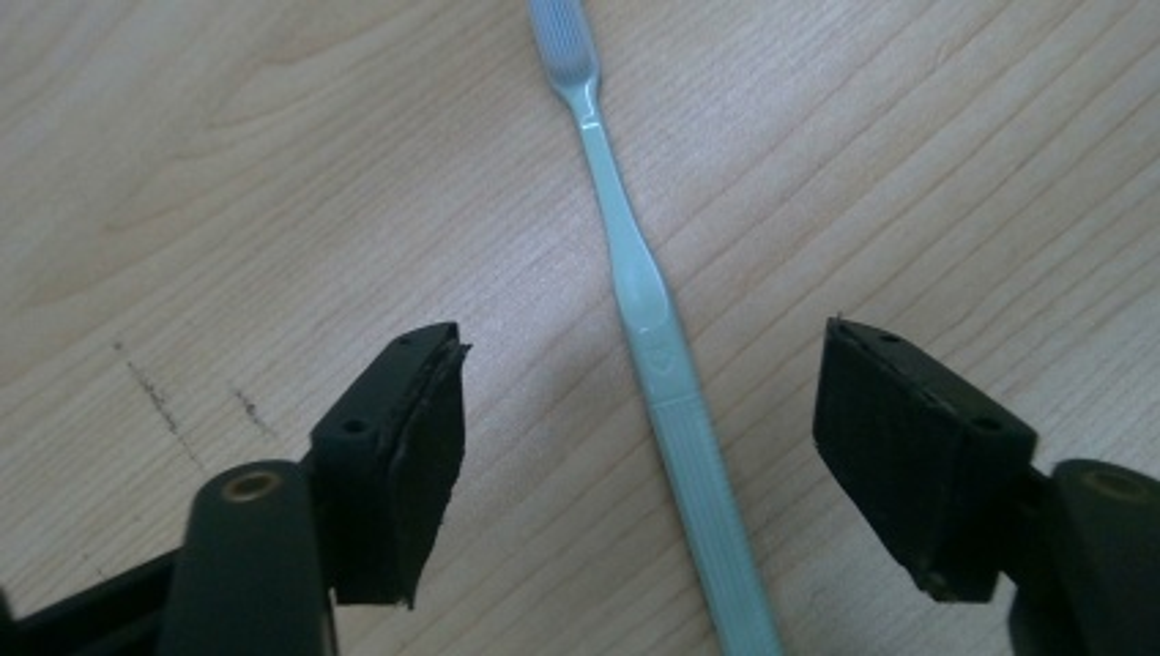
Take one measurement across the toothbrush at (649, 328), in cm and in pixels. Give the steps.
Physical span ≈ 1.2 cm
Edges: (626, 336), (676, 320)
Span in pixels = √((676 − 626)² + (336 − 320)²) = 52 px
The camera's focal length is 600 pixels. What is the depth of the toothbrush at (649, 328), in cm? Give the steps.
Depth = focal length × physical span / span in pixels = 600 × 1.2 / 52 = 13.8 cm
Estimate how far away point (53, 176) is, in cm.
16.2
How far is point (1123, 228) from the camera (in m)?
0.13
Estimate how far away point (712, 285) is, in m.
0.14
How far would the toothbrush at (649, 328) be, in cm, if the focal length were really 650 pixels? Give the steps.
Depth = focal length × physical span / span in pixels = 650 × 1.2 / 52 = 15.0 cm
